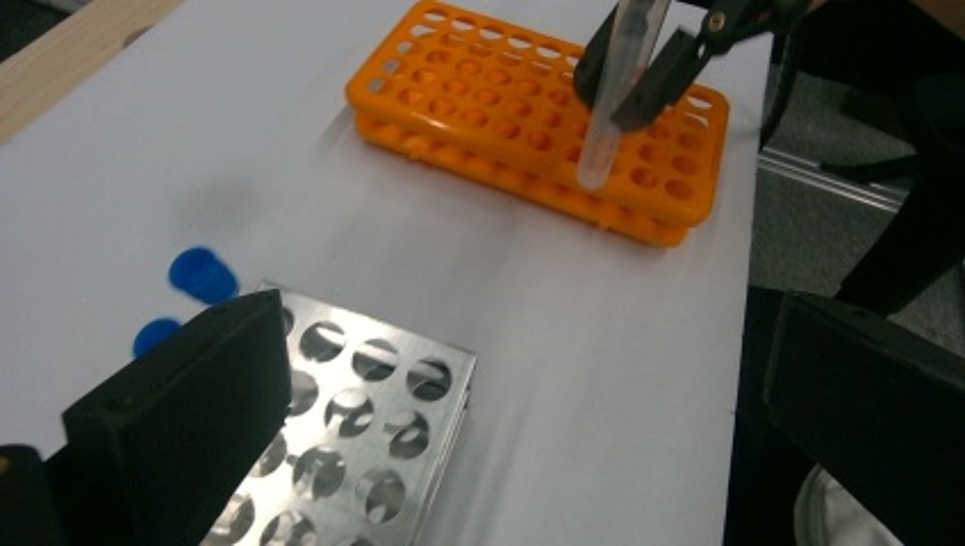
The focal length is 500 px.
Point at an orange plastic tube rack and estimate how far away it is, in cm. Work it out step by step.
Location: (535, 112)
Edges: (366, 63), (716, 178)
Size in the image = √((716 − 366)² + (178 − 63)²) = 368 px
True size ≈ 24.0 cm
Distance = focal length × true size ÷ size in the image = 500 × 24.0 ÷ 368 = 32.6 cm
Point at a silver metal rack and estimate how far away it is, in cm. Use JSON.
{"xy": [365, 444], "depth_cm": 18.5}
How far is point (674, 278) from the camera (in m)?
0.324
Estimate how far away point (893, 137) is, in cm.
139.3
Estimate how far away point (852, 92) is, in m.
1.419
